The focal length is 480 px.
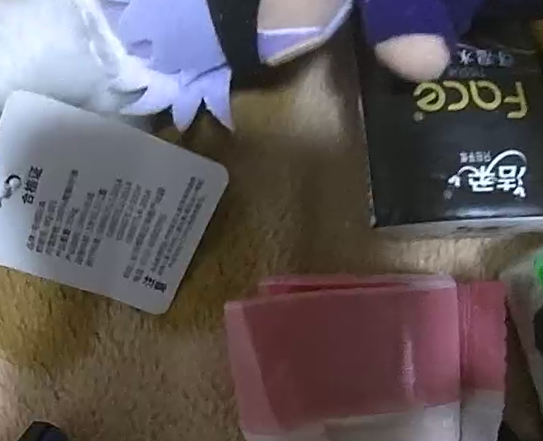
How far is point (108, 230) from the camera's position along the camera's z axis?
10.1cm

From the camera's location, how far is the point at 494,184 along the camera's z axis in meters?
0.092

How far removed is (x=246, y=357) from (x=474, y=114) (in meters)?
0.070

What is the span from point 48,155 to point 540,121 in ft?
0.349

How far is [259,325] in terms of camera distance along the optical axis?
87 millimetres

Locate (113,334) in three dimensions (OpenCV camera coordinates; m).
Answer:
(-0.039, 0.027, 0.109)

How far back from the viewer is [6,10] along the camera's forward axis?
86 mm

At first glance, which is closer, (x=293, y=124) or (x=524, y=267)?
(x=524, y=267)

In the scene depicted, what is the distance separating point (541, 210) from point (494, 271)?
0.024 m

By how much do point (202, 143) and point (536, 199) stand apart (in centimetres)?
7.9

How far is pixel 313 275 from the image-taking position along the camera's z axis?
4.09 inches

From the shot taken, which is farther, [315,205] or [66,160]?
[315,205]

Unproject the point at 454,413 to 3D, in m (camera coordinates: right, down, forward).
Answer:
(0.039, 0.040, 0.089)

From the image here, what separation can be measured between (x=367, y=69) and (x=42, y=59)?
0.235ft

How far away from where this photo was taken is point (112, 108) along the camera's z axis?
0.329 ft

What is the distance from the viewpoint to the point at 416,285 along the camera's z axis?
94mm

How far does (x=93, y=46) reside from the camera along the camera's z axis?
0.312 ft

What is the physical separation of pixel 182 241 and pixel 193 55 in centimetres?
4.1

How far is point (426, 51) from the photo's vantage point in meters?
0.082

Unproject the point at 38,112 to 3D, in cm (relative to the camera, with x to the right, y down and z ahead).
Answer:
(-4.7, -2.3, 8.7)

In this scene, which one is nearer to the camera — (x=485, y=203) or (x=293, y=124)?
(x=485, y=203)
